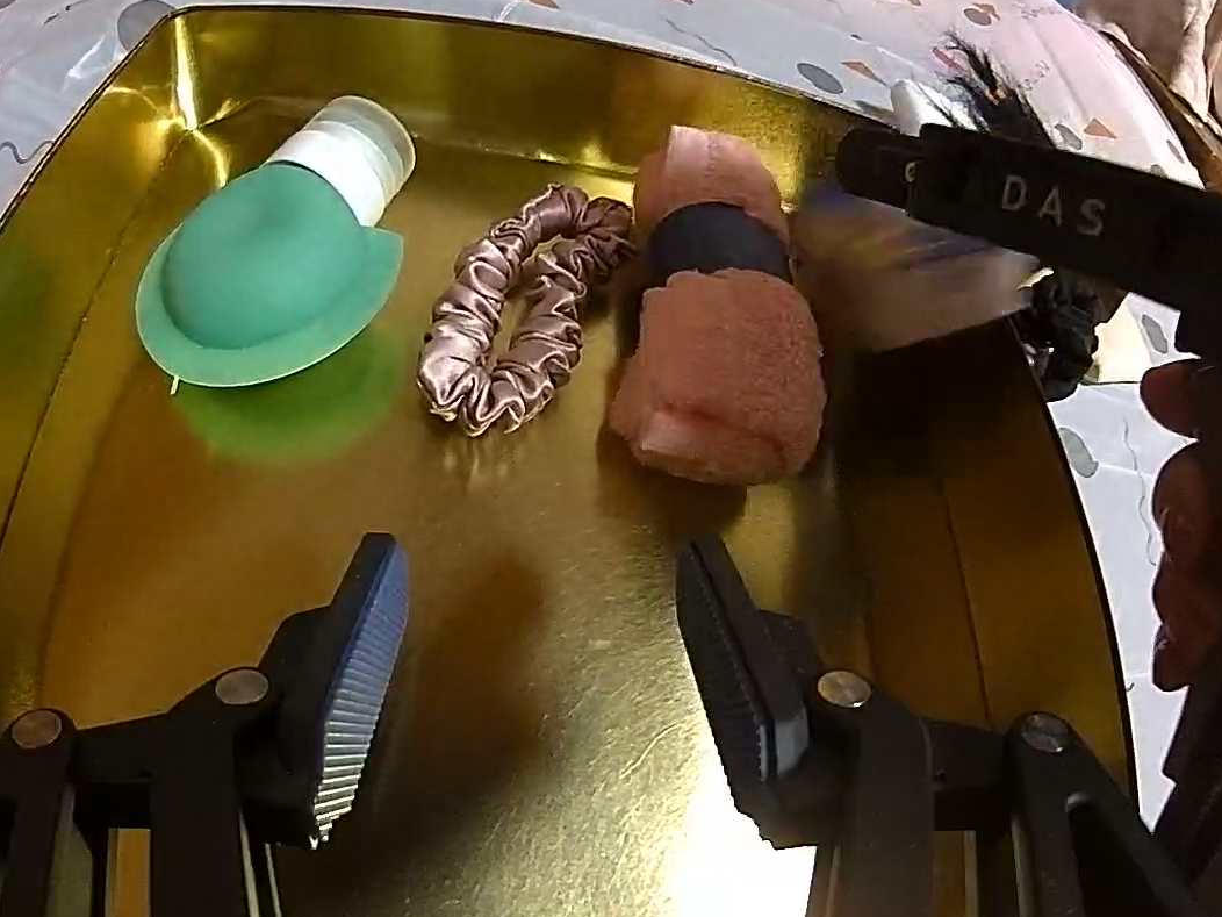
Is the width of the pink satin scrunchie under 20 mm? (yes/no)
no
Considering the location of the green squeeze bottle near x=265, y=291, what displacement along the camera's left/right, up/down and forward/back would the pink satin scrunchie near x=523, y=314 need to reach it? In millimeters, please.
left 61 mm, up 4 mm and back 31 mm
